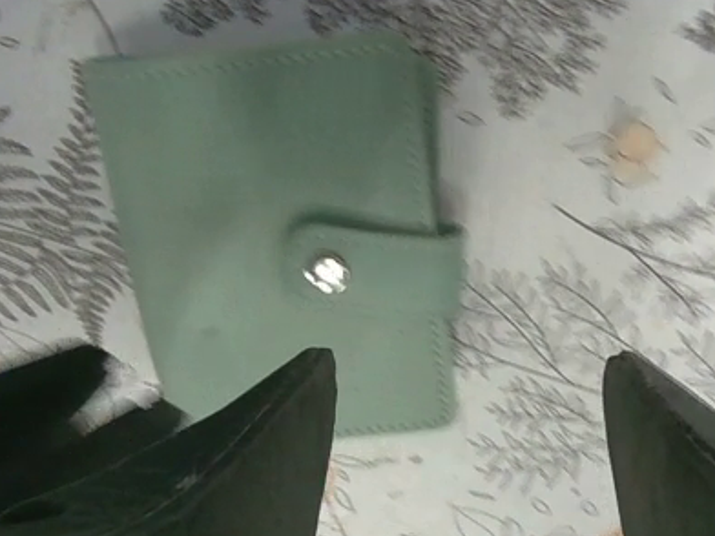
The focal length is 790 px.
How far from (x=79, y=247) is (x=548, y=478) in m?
0.15

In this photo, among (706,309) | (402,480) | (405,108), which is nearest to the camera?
(405,108)

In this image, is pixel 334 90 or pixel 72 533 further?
pixel 334 90

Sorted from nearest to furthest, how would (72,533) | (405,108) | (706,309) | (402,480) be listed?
(72,533), (405,108), (706,309), (402,480)

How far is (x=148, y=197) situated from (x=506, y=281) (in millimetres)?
93

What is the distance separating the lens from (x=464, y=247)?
0.652 ft

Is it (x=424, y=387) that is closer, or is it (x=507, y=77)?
(x=507, y=77)

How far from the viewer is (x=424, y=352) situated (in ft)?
0.67

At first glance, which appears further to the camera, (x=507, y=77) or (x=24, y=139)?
(x=24, y=139)

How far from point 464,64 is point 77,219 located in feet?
0.35

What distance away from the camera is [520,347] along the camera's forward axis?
0.21 metres

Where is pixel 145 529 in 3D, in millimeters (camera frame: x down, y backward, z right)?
(23, -71, -18)

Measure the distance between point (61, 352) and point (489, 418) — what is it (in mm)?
121

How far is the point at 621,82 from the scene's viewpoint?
181 millimetres

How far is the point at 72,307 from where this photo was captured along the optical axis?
0.23 meters

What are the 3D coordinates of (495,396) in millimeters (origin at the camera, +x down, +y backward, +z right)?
(37, -223, 40)

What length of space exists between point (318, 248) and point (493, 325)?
54mm

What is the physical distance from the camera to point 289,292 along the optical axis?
0.659 feet

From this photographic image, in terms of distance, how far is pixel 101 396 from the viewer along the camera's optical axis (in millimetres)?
160

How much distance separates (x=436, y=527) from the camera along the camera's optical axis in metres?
0.25

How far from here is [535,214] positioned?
198 mm

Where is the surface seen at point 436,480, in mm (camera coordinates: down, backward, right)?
(65, -238, 25)

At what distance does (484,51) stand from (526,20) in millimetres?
12
